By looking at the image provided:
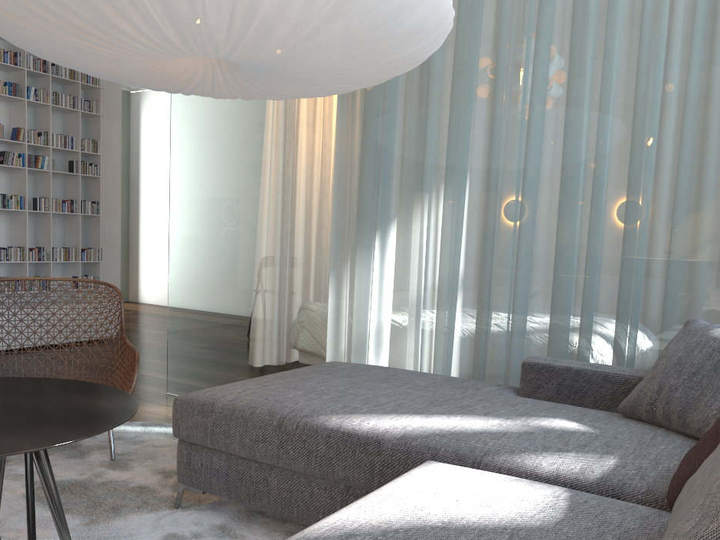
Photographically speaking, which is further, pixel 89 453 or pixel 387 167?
pixel 387 167

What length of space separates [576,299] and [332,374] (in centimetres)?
101

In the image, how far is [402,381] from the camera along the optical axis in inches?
98.7

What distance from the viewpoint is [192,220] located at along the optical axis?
383 cm

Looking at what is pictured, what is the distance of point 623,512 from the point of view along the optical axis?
4.38ft

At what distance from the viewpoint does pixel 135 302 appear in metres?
9.05

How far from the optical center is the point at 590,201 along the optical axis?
2658 millimetres

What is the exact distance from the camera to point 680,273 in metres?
2.49

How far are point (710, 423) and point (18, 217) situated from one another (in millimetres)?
5140

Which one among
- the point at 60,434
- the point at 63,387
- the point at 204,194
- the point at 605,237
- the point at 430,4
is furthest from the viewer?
the point at 204,194

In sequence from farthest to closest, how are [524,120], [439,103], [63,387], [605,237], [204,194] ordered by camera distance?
[204,194]
[439,103]
[524,120]
[605,237]
[63,387]

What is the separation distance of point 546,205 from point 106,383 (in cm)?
214

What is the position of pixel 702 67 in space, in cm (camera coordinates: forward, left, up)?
(245, -120, 71)

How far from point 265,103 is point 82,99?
2.86m

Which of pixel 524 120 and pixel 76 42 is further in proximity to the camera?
pixel 524 120

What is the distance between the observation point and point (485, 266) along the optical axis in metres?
2.89

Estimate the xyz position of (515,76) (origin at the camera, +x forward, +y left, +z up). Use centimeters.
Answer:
(282, -63, 78)

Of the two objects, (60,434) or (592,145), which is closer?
(60,434)

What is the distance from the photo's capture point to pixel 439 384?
2.49m

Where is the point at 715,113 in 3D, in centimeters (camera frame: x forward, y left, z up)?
(243, -124, 55)

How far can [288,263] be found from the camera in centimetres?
346

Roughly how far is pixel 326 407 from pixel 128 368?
51.6 inches

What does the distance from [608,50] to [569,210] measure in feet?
1.99
